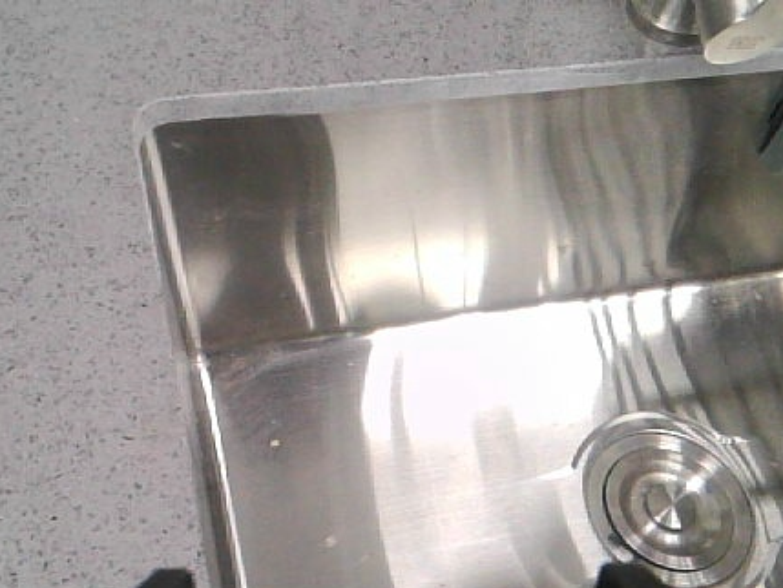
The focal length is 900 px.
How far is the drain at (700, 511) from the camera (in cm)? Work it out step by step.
Actual span ~ 13.8 cm
Edge pixels: (584, 443), (774, 555)
Span in the image = sqrt((774 - 584)**2 + (555 - 443)**2) = 221 px
Distance from the camera = focal length * actual span / span in the image = 900 * 13.8 / 221 = 56.2 cm
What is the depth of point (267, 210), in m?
0.491
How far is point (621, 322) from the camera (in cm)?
64.7
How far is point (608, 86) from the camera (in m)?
0.485
